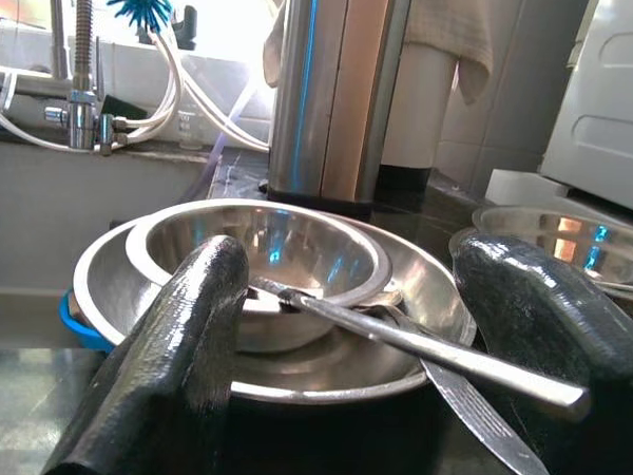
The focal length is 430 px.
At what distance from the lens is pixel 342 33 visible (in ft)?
1.168

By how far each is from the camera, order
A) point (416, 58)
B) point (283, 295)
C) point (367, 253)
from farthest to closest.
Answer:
point (416, 58) > point (367, 253) > point (283, 295)

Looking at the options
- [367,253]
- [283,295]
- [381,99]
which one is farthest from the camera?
[381,99]

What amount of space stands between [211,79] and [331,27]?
276 millimetres

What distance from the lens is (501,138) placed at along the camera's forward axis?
0.695 metres

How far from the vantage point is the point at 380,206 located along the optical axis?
17.58 inches

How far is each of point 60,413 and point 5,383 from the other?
2.9 centimetres

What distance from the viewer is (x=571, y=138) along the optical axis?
0.494 m

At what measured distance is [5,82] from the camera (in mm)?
467

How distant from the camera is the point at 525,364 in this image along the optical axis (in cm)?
7.5

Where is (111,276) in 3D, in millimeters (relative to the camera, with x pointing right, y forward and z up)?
(-96, 192, -18)

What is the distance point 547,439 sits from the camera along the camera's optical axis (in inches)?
2.60

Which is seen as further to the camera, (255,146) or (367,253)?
(255,146)

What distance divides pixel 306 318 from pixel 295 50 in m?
0.287

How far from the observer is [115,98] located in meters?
0.551

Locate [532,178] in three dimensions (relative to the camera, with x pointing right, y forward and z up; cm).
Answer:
(28.4, 54.9, 7.7)

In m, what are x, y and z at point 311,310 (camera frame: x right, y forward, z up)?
(-0.002, 0.148, -0.026)

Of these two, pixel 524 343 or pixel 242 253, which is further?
pixel 242 253

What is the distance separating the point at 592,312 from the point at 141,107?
613 millimetres

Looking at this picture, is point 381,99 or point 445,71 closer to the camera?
point 381,99

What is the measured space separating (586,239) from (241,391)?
0.274 m

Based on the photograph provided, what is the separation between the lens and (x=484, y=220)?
0.280 meters

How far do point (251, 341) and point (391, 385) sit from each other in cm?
6.5
